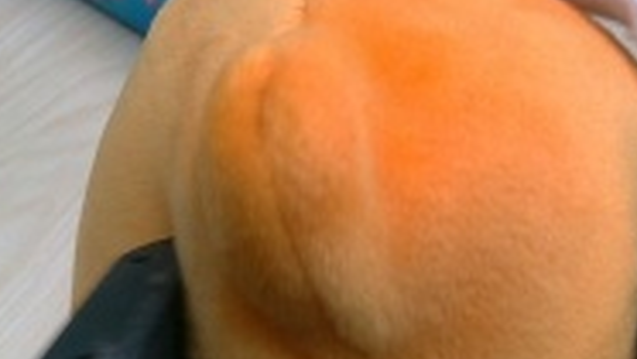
A string stretched from the point at (x=590, y=29) to the point at (x=241, y=145) would measure 2.0 inches.
Going straight from the point at (x=313, y=189) to the point at (x=601, y=59) covers 1.6 inches.
Of the point at (x=111, y=22) and the point at (x=303, y=244), the one with the larger depth is the point at (x=111, y=22).
The point at (x=241, y=145) is at a depth of 2.9 inches.
In this photo, of the point at (x=590, y=29) and the point at (x=313, y=189), the one closer to the camera is the point at (x=313, y=189).
The picture puts the point at (x=508, y=39) at a depth of 3.2 inches.
